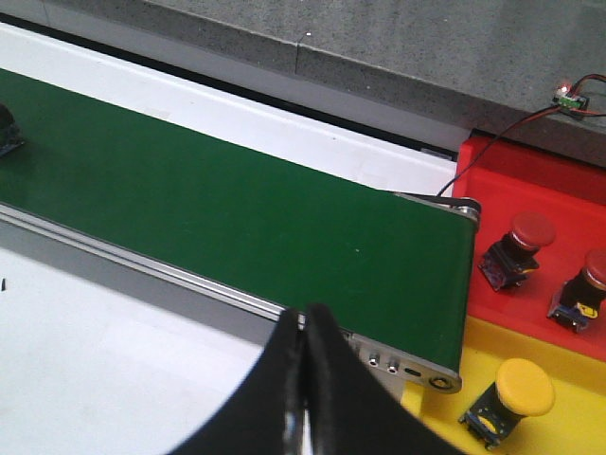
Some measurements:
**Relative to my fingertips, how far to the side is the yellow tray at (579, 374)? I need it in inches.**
8.8 inches to the right

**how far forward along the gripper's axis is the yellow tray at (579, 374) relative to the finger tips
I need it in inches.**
around 8.7 inches

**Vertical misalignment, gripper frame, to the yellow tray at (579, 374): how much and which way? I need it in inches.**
7.3 inches down

